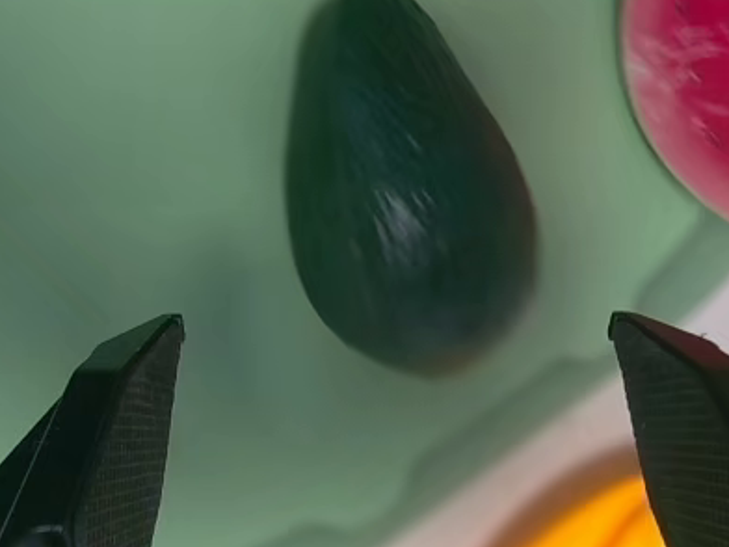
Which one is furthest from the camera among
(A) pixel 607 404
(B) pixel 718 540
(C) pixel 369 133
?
(A) pixel 607 404

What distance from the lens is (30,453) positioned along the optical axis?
0.281 ft

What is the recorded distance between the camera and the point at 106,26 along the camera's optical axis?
0.514 feet

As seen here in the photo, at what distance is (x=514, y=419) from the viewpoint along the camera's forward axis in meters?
0.22

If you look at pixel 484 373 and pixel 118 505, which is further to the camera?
pixel 484 373

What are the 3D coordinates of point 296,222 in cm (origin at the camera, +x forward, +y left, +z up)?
(17.9, 1.7, 1.2)

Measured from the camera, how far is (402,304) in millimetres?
175

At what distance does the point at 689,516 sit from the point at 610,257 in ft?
0.44

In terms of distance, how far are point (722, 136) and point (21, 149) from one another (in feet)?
0.63

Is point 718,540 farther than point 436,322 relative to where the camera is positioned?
No

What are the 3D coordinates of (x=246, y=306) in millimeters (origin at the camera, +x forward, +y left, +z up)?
(183, 30, -8)

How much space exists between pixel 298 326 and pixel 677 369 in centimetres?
10.5

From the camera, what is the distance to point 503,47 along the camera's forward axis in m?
0.19

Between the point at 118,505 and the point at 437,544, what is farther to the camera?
the point at 437,544

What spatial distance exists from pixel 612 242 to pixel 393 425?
0.09 meters

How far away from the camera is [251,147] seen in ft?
0.57

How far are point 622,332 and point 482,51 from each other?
0.10 metres

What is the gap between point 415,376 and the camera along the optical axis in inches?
8.09

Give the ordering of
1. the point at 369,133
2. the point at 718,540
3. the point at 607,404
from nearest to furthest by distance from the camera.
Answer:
the point at 718,540
the point at 369,133
the point at 607,404

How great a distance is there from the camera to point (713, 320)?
0.25 meters

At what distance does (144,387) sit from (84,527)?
0.092 feet

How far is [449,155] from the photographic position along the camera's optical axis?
0.17 m

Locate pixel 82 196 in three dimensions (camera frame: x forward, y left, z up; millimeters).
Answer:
(162, 63, 17)
